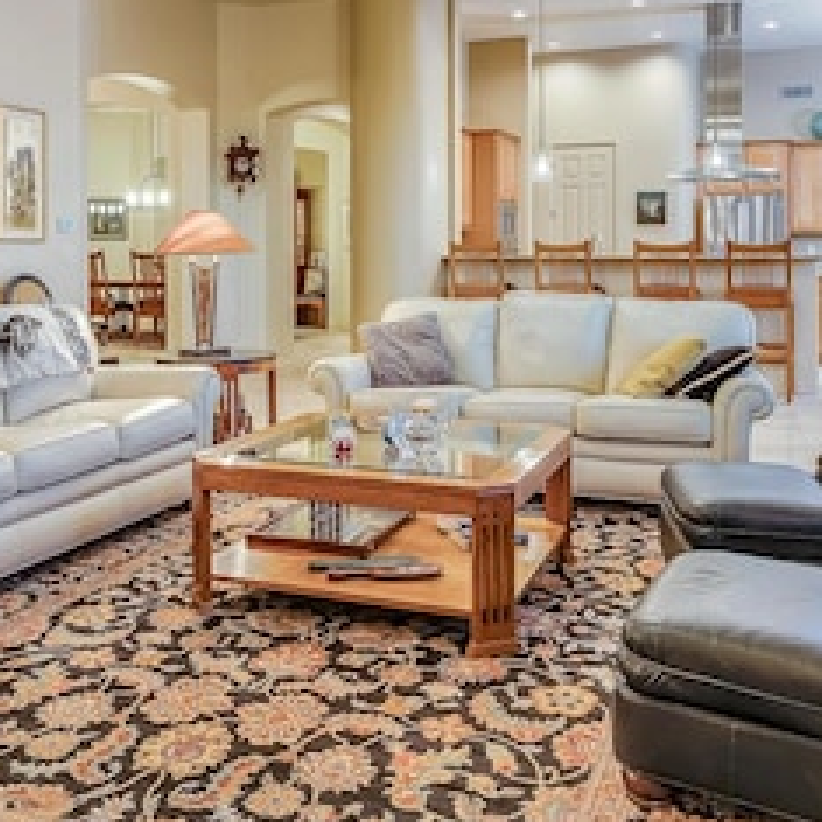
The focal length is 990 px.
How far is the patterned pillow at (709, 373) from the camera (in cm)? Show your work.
Endpoints: (664, 394), (753, 346)
Actual span: about 44.8 cm
Span in the image = sqrt((753 - 664)^2 + (394 - 346)^2) = 101 px
Distance = focal length * actual span / span in the image = 990 * 44.8 / 101 = 439.1 cm
